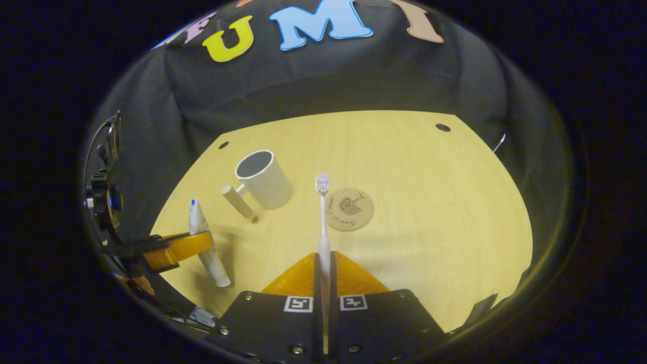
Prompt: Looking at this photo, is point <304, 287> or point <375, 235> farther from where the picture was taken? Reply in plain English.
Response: Of point <304, 287> and point <375, 235>, the camera is farther from point <375, 235>.

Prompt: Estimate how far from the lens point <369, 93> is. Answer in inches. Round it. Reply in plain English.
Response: The camera is separated from point <369, 93> by 20 inches.

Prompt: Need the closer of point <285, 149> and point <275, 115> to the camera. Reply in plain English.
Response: Measured from the camera, the closer of point <285, 149> and point <275, 115> is point <285, 149>.

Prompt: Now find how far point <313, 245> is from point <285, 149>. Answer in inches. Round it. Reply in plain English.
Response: The distance from point <285, 149> to point <313, 245> is 14 inches.

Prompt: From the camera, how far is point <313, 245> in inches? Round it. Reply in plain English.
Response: The camera depth at point <313, 245> is 10 inches.

